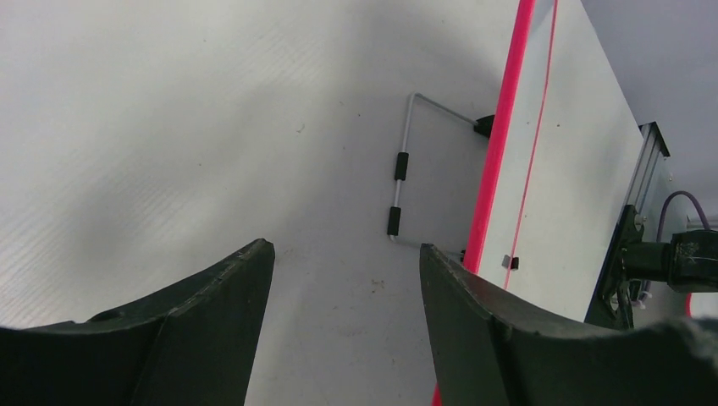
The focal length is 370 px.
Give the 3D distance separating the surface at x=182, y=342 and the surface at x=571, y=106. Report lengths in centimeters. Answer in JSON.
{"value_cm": 61.7}
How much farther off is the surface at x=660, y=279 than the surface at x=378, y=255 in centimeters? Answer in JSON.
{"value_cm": 22.0}
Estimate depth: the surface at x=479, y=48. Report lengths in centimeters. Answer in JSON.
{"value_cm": 43.0}
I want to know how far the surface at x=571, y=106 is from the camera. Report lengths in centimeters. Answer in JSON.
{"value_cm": 54.5}
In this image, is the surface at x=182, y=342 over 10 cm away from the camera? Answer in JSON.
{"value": false}
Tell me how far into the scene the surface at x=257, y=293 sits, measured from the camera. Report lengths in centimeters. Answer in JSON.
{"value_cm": 13.1}
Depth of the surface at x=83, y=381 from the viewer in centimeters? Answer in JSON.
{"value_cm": 5.4}
